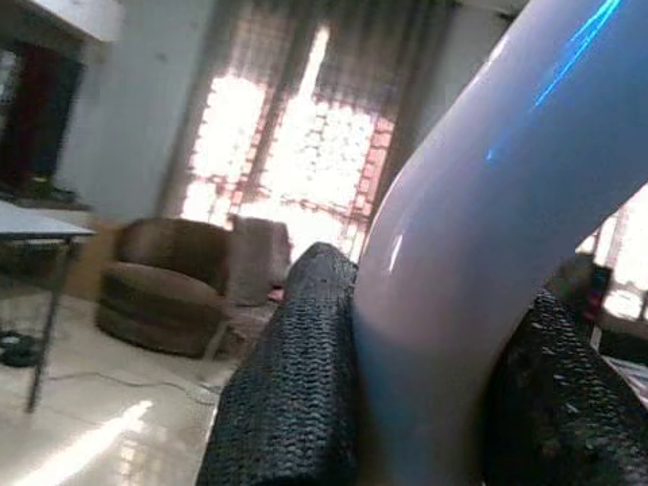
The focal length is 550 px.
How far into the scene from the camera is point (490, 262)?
0.07 meters

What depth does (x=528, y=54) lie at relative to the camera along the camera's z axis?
59 mm

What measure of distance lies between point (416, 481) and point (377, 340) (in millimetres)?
20

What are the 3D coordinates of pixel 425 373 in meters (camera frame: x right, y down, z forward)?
(0.013, 0.017, 0.070)

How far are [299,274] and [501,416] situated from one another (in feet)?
0.12

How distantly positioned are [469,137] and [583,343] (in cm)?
2.9

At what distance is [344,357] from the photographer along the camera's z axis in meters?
0.06

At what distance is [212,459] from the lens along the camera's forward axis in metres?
0.06

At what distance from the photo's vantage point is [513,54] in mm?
61

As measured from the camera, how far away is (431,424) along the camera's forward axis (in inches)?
2.77

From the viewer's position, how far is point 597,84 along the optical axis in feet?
0.20

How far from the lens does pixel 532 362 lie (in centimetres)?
6.3

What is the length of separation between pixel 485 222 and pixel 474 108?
0.01 m

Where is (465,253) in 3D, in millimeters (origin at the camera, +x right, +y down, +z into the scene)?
(17, 1, 67)

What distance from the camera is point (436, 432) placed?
70mm

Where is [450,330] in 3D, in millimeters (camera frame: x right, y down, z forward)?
(16, 11, 68)

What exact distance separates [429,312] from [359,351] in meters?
0.01
